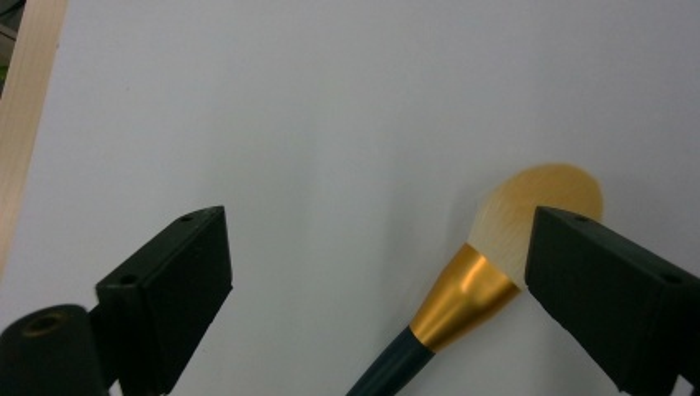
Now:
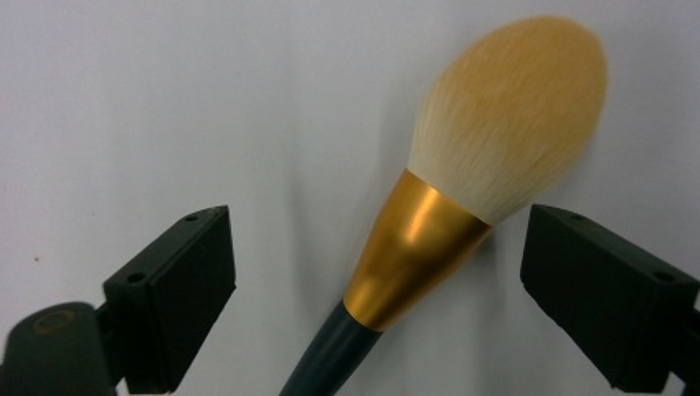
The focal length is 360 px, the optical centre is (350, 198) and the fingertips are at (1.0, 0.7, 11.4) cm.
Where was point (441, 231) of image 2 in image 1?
[487, 287]
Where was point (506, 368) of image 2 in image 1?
out of view
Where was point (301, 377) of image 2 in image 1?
[368, 379]
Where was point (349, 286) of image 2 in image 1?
[415, 317]
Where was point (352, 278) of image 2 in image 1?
[417, 311]
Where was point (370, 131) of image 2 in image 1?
[443, 213]
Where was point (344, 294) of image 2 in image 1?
[410, 322]
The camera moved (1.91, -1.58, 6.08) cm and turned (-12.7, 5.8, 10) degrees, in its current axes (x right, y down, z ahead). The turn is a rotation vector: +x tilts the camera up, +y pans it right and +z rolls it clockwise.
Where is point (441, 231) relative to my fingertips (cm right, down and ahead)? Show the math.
In image 1: (487, 287)
Lens distortion: small
Without the rotation = (487, 287) rotated by (12.7, -5.8, -10) degrees = (450, 184)
Disparity in y = 184 − 231 = -47 px
Pixels from centre = 184 − 198 = -14 px
Depth = (focal length × move down − pixels from centre × move ahead) / disparity = (360 × (-1.58) − (-14) × 6.08) / (-47) = (-568.8 − (-85.12)) / (-47) = -483.68 / (-47) = 10.3 cm
Right of the camera = (x − centre x) × depth / focal length = (441 − 350) × 10.3 / 360 = 2.6 cm
Down from the camera = (y − centre y) × depth / focal length = (231 − 198) × 10.3 / 360 = 0.9 cm
From the fingertips = (right, down, depth) − fingertips = (2.6, 0.9, 10.3) − (1.0, 0.7, 11.4) = (1.6, 0.2, -1.1) cm
Would the fingertips close on that exact spot? yes
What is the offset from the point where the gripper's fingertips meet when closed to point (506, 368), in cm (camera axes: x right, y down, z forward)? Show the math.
In image 1: out of view, so can't triangulate
Depth by eye ≈ 12.0 cm
Right of the camera = (x − centre x) × depth / focal length = (506 − 350) × 12.0 / 360 = 5.2 cm
Down from the camera = (y − centre y) × depth / focal length = (368 − 198) × 12.0 / 360 = 5.7 cm
From the fingertips = (right, down, depth) − fingertips = (5.2, 5.7, 12.0) − (1.0, 0.7, 11.4) = (4.2, 5.0, 0.6) cm
Would the fingertips close on that exact spot? no
